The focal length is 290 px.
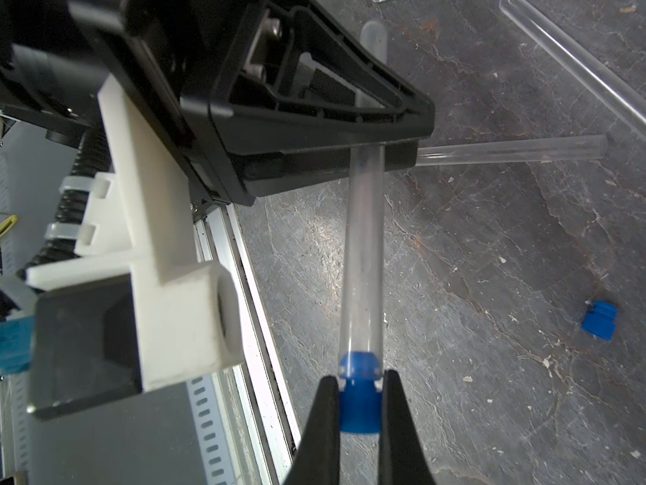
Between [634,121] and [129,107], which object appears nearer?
[129,107]

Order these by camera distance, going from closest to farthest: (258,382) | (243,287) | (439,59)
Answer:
(439,59), (258,382), (243,287)

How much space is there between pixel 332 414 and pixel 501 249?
195mm

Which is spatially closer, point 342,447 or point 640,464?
point 640,464

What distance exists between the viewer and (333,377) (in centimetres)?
9.0

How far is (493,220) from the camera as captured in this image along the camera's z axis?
217 millimetres

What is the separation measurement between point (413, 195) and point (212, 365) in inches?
8.21

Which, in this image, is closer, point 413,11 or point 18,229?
point 413,11

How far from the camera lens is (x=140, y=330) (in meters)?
0.081

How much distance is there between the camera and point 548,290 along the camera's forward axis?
0.197m

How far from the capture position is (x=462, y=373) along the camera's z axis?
0.724ft

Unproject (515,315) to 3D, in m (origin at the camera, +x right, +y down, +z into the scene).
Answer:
(0.143, 0.050, 0.206)

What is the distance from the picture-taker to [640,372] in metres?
0.171

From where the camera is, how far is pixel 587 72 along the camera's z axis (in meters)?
0.193

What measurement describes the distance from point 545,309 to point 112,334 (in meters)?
0.244

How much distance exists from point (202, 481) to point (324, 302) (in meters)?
0.229

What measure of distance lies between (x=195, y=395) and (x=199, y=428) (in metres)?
0.031

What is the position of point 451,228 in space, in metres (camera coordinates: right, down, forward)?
(0.106, -0.012, 0.232)

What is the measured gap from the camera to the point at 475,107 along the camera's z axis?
22.8 centimetres

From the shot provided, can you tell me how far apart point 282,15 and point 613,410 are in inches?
11.06

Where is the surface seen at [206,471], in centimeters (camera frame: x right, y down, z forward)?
(-12.1, 22.5, 33.3)

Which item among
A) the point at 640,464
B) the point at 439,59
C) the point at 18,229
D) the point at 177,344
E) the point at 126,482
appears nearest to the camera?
the point at 177,344

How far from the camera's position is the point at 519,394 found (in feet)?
0.663
